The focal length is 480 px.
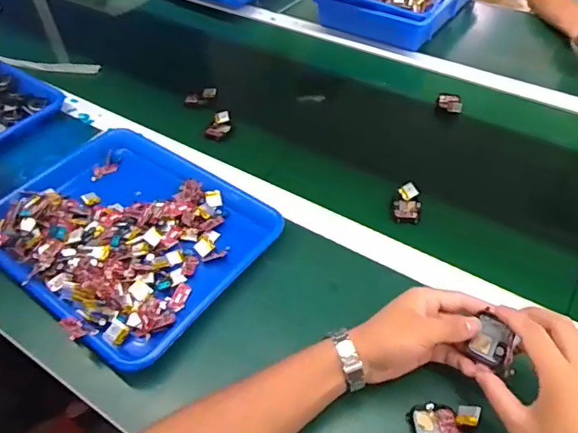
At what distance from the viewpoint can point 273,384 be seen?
16.52 inches

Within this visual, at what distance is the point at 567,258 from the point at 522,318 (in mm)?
211

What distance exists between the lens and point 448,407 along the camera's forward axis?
1.454ft

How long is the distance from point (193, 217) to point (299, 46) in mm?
622

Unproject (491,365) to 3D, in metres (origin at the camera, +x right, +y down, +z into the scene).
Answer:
(0.180, 0.133, 0.423)

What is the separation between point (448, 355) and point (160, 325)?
29.3cm

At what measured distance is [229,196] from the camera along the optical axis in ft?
2.067

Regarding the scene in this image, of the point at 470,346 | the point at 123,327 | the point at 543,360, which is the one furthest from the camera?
the point at 123,327

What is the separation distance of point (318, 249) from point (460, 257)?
6.95 inches

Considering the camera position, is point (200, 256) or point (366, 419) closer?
point (366, 419)

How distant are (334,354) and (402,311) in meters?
0.073

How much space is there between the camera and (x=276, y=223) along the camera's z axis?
0.572 metres

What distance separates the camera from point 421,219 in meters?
0.604

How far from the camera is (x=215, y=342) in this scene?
1.783ft

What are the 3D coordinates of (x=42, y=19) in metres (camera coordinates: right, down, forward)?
(-0.731, -0.588, 1.444)

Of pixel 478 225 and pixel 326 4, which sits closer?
pixel 478 225

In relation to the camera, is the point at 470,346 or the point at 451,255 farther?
the point at 451,255

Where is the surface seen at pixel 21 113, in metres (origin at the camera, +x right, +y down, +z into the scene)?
(-0.426, -0.165, 0.781)

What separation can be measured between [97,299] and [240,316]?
6.08 inches

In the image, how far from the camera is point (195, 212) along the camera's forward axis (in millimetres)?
600

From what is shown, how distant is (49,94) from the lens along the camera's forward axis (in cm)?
78.0

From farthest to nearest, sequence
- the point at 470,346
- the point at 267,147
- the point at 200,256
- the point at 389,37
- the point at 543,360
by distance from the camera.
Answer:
1. the point at 389,37
2. the point at 267,147
3. the point at 200,256
4. the point at 470,346
5. the point at 543,360

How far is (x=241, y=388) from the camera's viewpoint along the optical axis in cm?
42.5
